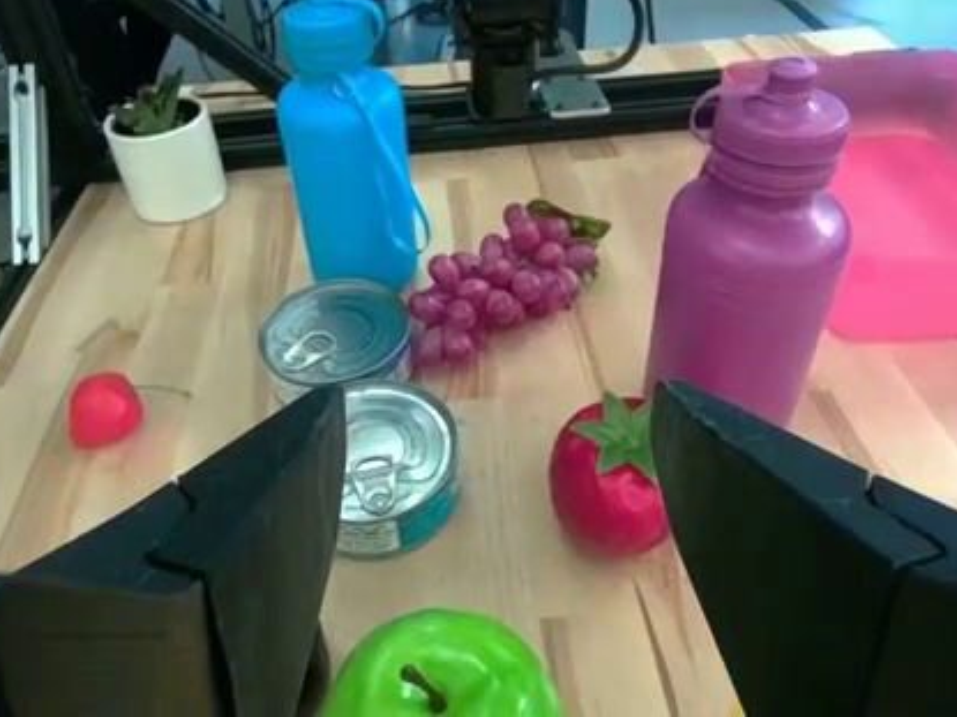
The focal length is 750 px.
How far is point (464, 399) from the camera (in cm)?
41.7
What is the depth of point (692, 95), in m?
0.673
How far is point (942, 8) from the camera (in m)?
3.031
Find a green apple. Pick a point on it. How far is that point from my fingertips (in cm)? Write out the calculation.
Where the fingertips would meet: pixel (516, 424), depth ≈ 10.9 cm
Green apple: pixel (430, 669), depth ≈ 23.6 cm
Forward = object depth - fingertip depth = 23.6 - 10.9 = 12.7 cm
Right of the fingertips ≈ -1.5 cm
Down from the fingertips ≈ 9.9 cm
Total distance = √(forward² + right² + down²) = √(12.7² + (-1.5)² + 9.9²) = 16.2 cm
